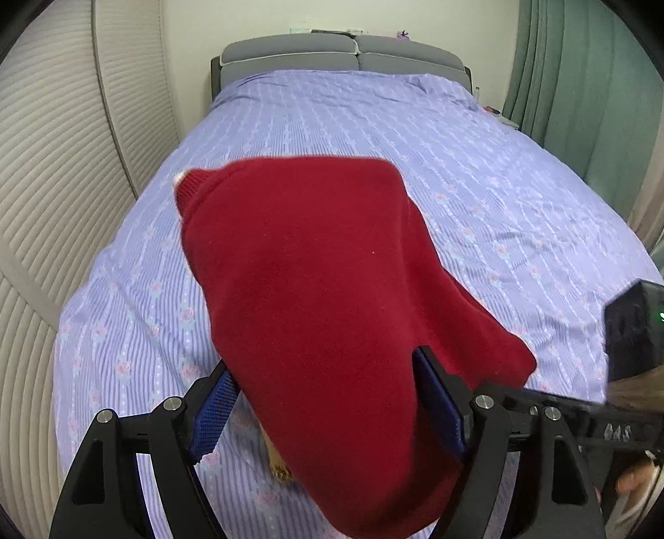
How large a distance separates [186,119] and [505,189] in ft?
6.300

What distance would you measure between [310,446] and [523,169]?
860mm

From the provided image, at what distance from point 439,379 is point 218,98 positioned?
1585mm

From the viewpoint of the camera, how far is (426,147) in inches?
22.69

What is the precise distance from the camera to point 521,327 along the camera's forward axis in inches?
10.50

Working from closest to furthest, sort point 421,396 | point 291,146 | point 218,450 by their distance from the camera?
point 421,396 < point 218,450 < point 291,146

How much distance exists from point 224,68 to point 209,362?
1.655m

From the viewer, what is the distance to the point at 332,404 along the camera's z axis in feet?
0.249

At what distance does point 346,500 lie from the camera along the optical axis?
0.066 metres

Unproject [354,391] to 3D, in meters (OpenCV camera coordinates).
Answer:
(0.007, 0.039, 0.078)

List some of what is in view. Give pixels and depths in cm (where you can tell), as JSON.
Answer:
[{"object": "folded red fleece garment", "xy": [326, 291]}, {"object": "white slatted wardrobe", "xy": [53, 163]}, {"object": "bed", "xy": [501, 205], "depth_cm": 42.7}, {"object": "grey headboard", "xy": [343, 56], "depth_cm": 122.8}]

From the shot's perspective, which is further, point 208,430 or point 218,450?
point 218,450

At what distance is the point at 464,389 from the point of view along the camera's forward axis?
0.248 feet

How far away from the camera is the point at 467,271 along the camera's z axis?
1.034ft

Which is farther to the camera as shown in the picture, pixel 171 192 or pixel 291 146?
pixel 291 146

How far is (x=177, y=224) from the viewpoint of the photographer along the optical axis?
1.182ft

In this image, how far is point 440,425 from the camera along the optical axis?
71 mm

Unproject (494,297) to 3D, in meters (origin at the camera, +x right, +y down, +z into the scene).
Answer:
(0.209, 0.034, 0.291)
